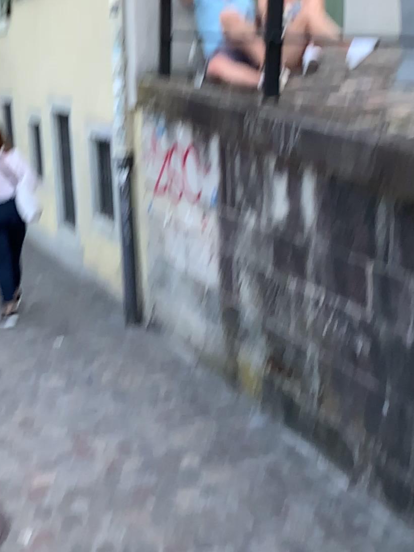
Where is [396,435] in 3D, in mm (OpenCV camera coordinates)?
(715, 601, 3069)

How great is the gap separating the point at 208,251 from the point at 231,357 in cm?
63

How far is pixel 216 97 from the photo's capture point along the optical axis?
14.1ft

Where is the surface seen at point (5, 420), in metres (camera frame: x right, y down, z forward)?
(-1.12, 0.80, 4.46)

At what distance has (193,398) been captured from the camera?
4673 mm

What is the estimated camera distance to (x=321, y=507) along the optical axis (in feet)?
10.8

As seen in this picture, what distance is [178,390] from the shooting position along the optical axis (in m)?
4.81

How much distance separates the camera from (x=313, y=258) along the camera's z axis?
11.6ft

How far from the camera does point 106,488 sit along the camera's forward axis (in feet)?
11.8

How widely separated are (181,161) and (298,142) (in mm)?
1650

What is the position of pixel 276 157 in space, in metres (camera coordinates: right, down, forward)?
(0.32, -0.54, 3.64)

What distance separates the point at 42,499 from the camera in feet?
11.6

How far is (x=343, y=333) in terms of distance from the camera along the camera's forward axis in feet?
11.0

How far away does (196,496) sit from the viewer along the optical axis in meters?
3.48
